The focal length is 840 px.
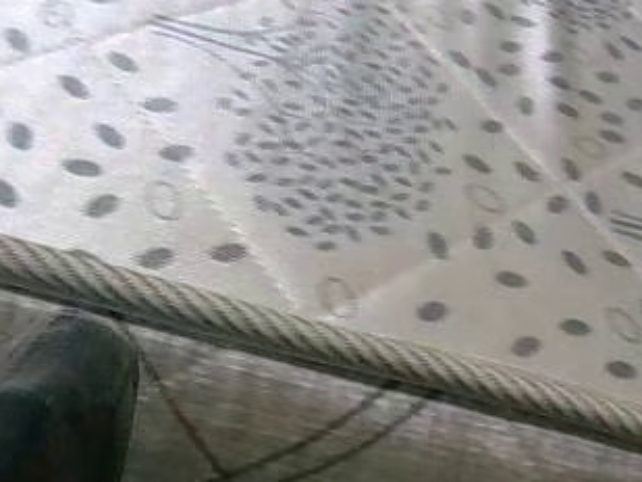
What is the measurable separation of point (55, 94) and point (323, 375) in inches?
4.00

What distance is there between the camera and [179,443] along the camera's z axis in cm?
20.8

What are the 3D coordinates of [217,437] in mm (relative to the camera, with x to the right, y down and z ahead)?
(-26, 49, 207)

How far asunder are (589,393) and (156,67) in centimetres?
14.8

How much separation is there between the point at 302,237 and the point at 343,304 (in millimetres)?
22

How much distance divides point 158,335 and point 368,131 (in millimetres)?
92

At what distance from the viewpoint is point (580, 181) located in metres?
0.27

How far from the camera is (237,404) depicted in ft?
0.67

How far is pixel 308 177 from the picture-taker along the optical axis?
0.23 metres

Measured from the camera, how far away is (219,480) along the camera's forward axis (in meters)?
0.21

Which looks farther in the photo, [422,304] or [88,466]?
[422,304]

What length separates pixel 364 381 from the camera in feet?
0.68

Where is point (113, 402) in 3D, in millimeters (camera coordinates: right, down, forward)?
(-23, 18, 91)

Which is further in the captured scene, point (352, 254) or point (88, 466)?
point (352, 254)

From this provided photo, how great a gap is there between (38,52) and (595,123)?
0.17 m

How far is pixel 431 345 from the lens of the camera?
214mm

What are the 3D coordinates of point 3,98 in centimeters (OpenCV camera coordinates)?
(-8.1, -3.6, 22.2)

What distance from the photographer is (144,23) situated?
0.25 m

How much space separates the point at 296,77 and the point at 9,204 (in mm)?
93

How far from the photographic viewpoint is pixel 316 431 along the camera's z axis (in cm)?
20.7

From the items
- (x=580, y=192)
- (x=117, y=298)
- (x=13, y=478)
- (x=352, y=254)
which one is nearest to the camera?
(x=13, y=478)

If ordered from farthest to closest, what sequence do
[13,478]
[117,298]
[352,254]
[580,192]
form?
1. [580,192]
2. [352,254]
3. [117,298]
4. [13,478]
